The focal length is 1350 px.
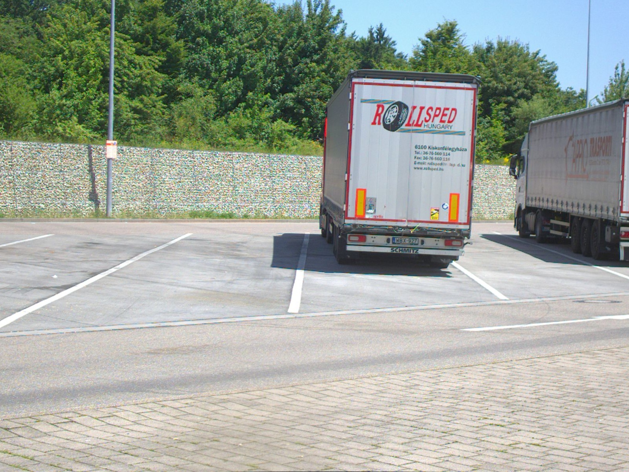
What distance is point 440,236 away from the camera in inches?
1128

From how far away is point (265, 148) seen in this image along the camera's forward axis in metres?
56.6

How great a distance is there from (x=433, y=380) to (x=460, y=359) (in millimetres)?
2648

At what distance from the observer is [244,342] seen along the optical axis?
48.7 ft

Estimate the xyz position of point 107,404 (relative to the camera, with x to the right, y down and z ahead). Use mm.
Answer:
(-1535, 1234, 9984)

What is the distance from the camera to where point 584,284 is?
26.0 meters

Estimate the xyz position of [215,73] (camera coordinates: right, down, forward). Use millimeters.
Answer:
(-4123, -6741, 56260)

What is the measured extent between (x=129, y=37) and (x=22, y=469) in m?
46.4

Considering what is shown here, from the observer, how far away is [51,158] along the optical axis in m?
47.0

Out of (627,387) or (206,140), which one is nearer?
(627,387)

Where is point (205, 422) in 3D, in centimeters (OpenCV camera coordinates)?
(-70, 118, 863)

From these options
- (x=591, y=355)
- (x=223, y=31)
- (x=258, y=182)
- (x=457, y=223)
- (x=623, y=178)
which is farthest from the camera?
(x=223, y=31)

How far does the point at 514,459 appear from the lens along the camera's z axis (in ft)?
25.1

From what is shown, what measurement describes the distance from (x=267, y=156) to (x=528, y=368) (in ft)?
141

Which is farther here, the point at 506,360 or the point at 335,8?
the point at 335,8

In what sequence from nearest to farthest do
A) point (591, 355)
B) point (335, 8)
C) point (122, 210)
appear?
point (591, 355), point (122, 210), point (335, 8)

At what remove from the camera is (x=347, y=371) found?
12030 millimetres

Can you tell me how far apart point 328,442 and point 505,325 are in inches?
377

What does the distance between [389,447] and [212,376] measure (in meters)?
3.90

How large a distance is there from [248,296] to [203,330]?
4.87 meters

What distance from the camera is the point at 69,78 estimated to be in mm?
51849

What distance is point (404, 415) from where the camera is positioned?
8888 millimetres

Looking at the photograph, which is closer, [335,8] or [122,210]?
[122,210]
